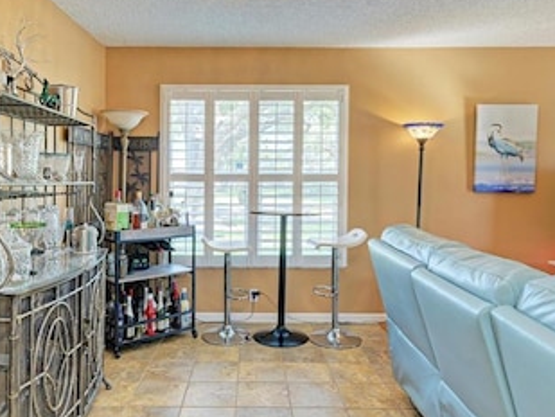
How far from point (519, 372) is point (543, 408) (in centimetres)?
11

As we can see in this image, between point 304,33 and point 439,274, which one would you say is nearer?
point 439,274

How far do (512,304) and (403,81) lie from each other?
10.4ft

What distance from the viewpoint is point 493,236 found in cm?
453

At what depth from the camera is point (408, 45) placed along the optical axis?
4.34 meters

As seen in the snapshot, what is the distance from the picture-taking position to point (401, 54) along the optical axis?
442 centimetres

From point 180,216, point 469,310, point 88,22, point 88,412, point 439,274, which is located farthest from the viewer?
point 180,216

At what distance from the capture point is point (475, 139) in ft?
14.7

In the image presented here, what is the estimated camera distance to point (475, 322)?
1.67 meters

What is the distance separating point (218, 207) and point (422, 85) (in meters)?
2.15

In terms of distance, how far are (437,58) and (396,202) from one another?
4.40 feet

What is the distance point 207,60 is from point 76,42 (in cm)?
116

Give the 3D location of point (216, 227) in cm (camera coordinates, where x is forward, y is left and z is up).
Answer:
(447, 56, -16)

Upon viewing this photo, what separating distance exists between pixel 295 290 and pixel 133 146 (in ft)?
6.39

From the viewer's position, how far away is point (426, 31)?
3.92 meters

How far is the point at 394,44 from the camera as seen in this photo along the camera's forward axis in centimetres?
428

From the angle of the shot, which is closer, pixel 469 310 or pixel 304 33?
pixel 469 310

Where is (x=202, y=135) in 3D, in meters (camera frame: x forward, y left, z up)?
(4.39, 0.69, 0.67)

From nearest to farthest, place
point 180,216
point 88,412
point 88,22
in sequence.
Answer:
1. point 88,412
2. point 88,22
3. point 180,216

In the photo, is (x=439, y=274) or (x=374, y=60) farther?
(x=374, y=60)

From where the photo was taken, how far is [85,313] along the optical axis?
264cm

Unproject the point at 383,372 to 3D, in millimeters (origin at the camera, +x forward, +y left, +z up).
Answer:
(3459, -713, -1109)

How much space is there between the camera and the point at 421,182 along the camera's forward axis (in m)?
4.36
